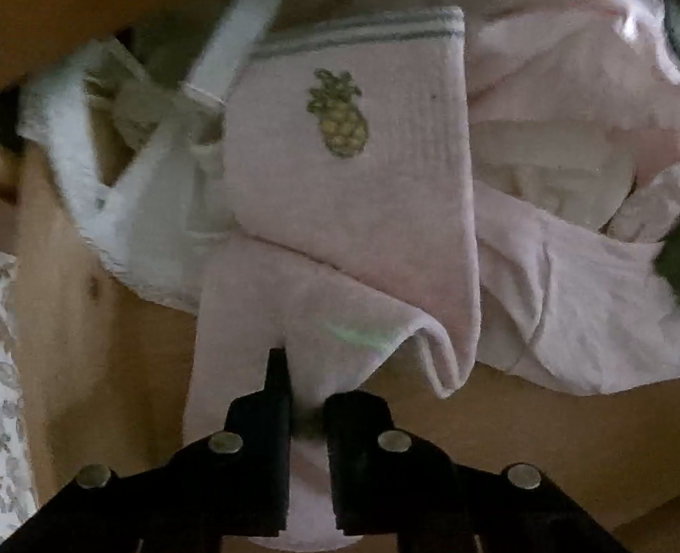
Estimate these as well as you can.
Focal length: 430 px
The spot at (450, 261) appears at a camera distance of 10.9cm.
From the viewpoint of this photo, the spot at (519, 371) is 13.5cm away.
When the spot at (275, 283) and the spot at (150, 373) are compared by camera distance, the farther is the spot at (150, 373).
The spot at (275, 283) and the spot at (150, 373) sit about 6.9cm from each other.
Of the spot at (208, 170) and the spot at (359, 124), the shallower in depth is the spot at (359, 124).
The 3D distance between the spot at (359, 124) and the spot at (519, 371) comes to 9.7cm.
